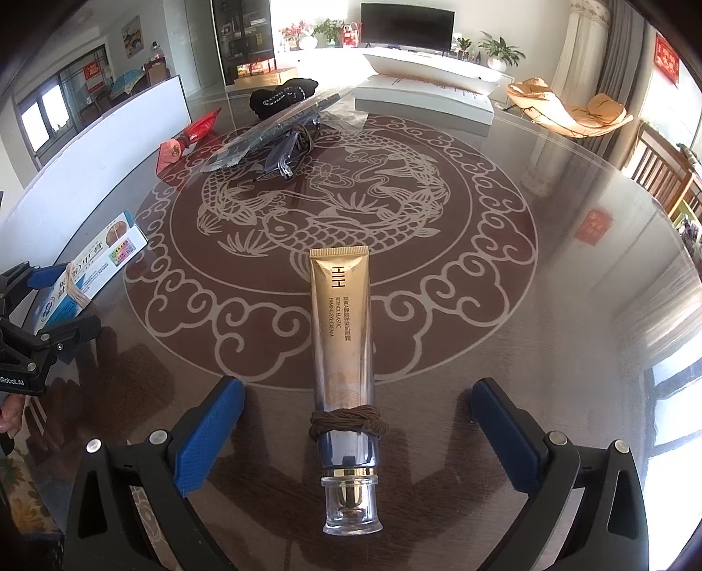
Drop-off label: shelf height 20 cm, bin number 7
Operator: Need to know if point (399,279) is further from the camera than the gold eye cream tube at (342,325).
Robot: yes
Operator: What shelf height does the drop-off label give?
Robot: The label gives a shelf height of 20 cm.
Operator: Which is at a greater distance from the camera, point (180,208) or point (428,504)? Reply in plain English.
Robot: In this photo, of point (180,208) and point (428,504), the more distant one is point (180,208).
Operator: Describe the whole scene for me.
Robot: A black gripper with blue pads is held over a shiny dark table with a pale decorative pattern, and a gold and silver tube sits between its jaws. Other items are scattered on the table, including a small box, something red and some dark objects. Behind it is a bright living room with a screen, potted plants, curtains and a tan chair.
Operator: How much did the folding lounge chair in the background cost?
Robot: The photo can't show what the chair cost, so I can't tell.
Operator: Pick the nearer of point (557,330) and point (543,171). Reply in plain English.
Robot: In the depth comparison of point (557,330) and point (543,171), the closer one is point (557,330).
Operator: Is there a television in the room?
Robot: Yes, there is.
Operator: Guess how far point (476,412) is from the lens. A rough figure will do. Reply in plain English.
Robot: As far as I can tell, point (476,412) is 10 cm from the camera.
